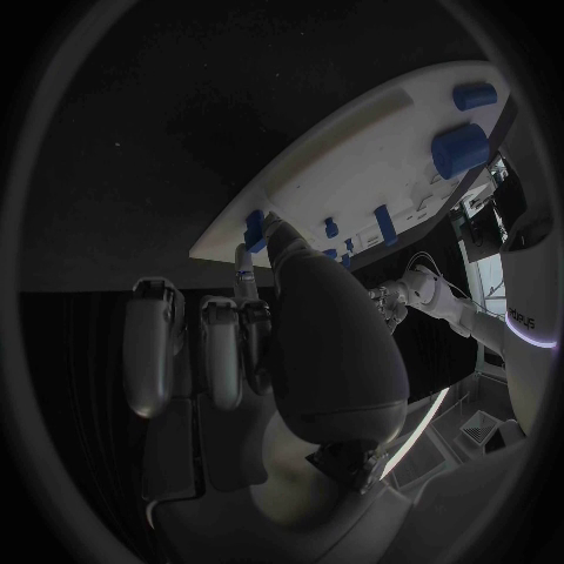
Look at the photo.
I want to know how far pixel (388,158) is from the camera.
I'd estimate 0.088 metres.

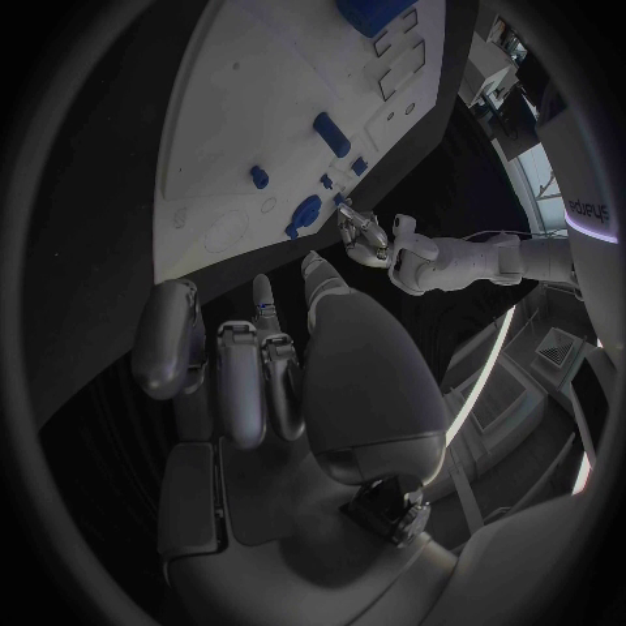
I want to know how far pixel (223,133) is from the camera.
I'd estimate 0.085 metres.

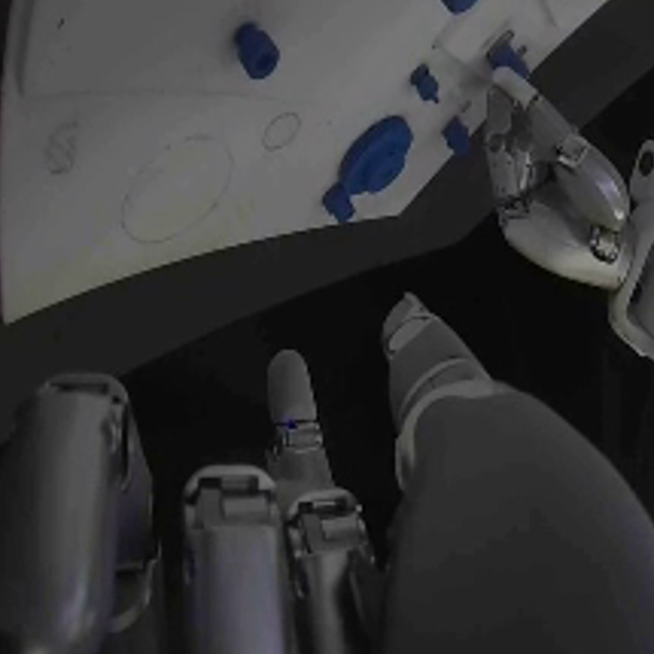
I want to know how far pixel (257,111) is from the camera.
I'd estimate 0.204 metres.

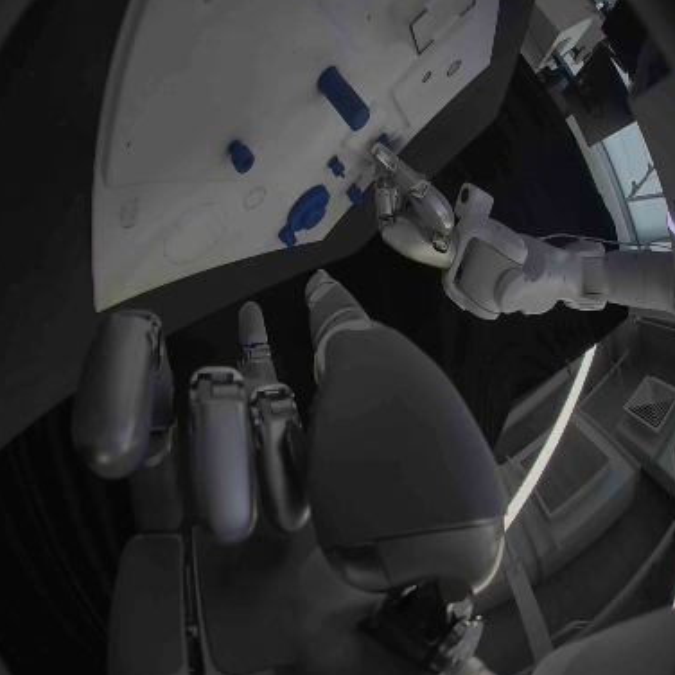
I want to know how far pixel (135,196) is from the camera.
I'd estimate 0.107 metres.

